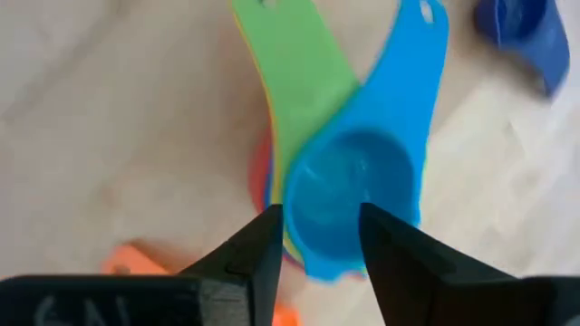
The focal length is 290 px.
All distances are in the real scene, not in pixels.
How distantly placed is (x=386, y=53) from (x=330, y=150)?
46 millimetres

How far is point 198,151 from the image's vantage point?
16.1cm

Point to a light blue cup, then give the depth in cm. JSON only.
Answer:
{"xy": [356, 177], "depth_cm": 13.6}

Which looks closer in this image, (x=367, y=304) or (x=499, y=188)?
(x=367, y=304)

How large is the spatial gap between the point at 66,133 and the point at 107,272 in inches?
2.92

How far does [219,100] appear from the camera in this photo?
0.160 metres

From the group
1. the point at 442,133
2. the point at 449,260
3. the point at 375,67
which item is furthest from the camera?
the point at 442,133

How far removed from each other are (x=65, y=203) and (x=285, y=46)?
0.434 feet

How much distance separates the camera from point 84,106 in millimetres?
139

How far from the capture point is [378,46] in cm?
18.6

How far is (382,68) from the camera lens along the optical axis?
0.117m

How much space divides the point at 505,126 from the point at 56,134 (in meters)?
0.308

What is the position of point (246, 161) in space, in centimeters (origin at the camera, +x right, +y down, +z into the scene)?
(-2.6, -0.1, 17.1)

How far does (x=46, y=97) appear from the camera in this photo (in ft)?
0.438

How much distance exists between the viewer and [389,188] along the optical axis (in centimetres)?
13.5

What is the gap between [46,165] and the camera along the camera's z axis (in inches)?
5.44

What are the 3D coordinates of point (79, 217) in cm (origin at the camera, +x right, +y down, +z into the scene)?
(-10.8, 2.8, 14.7)

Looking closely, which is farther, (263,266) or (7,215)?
(7,215)
